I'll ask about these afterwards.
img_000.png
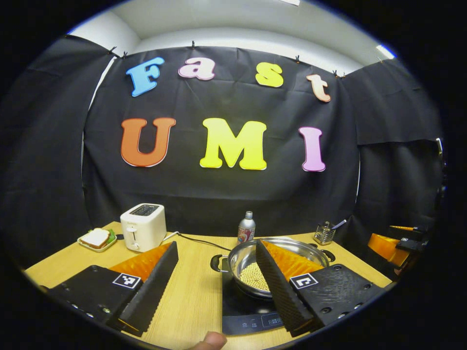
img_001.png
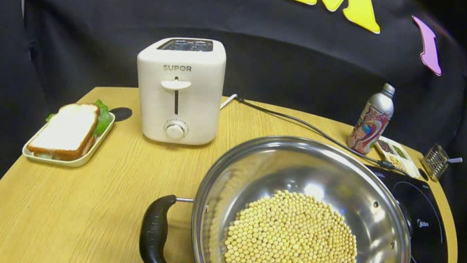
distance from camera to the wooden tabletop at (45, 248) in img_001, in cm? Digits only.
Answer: 13.0
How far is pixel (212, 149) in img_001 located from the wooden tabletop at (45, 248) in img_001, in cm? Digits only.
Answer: 28.6
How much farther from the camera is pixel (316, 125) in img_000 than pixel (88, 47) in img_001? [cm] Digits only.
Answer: 37.5
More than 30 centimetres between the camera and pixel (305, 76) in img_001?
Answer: yes
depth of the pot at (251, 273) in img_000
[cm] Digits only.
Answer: 32.0
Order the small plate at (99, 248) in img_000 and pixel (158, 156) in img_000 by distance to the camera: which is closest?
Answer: small plate at (99, 248) in img_000
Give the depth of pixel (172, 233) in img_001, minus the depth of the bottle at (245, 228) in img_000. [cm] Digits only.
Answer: -32.4
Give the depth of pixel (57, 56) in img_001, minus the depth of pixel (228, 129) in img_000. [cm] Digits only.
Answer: -35.2
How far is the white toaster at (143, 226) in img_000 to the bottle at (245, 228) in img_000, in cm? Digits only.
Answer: 35.1
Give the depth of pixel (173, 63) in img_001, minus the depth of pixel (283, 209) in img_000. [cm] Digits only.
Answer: -56.2
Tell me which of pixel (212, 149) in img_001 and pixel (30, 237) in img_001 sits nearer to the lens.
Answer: pixel (30, 237) in img_001
